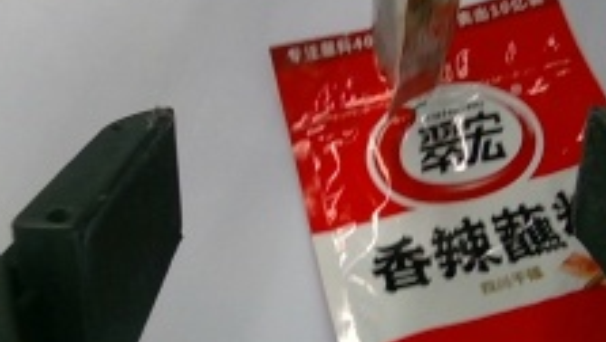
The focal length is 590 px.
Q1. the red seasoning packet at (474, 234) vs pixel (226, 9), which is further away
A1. Pixel (226, 9) lies farther out.

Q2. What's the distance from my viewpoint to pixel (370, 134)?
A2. It's 296 millimetres away.

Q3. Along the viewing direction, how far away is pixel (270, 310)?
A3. It's roughly 269 millimetres from the lens.

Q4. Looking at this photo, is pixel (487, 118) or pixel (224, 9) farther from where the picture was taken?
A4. Pixel (224, 9) is the more distant one.

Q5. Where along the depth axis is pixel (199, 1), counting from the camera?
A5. The camera is 355 millimetres from pixel (199, 1).

